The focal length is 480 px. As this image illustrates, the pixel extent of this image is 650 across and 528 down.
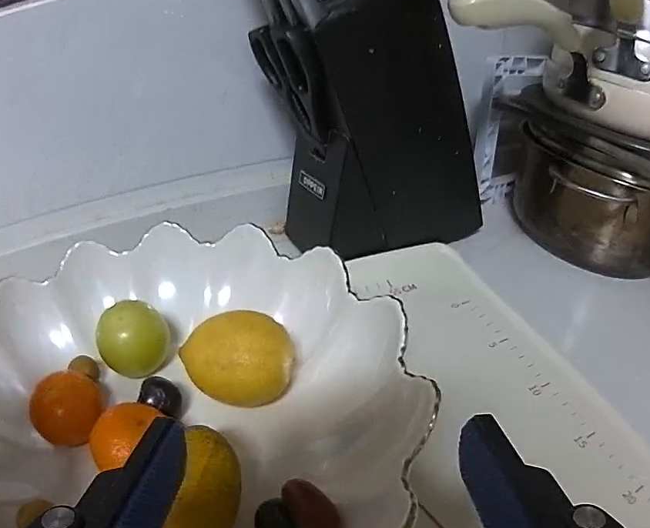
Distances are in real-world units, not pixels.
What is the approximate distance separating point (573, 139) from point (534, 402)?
241 mm

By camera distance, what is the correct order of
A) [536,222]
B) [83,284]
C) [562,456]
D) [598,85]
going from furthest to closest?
1. [536,222]
2. [598,85]
3. [83,284]
4. [562,456]

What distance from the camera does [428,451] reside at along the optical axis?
25.1 cm

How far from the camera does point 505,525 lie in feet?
0.26

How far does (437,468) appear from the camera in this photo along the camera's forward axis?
241 mm

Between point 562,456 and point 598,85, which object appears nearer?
point 562,456

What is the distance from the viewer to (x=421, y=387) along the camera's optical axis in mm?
204

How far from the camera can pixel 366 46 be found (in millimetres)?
300

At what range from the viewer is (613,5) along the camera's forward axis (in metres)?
0.28

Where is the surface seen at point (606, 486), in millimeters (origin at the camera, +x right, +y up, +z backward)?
(165, -126, -218)

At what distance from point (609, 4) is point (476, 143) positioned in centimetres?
20.6

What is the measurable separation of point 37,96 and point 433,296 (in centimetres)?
36.6

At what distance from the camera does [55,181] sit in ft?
1.20

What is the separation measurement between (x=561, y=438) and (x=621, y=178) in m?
0.23

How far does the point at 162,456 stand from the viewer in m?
0.10

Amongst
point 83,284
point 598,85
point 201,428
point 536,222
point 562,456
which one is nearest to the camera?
point 201,428

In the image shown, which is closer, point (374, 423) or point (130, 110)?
point (374, 423)

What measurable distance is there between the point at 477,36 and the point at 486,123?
9.1 cm

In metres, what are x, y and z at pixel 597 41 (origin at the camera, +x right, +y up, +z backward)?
(0.235, 0.198, -0.332)

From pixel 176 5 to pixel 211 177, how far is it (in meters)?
0.16

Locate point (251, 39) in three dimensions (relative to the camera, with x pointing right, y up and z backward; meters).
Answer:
(-0.056, 0.174, -0.336)

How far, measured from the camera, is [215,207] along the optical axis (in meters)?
0.43

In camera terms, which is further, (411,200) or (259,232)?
(411,200)
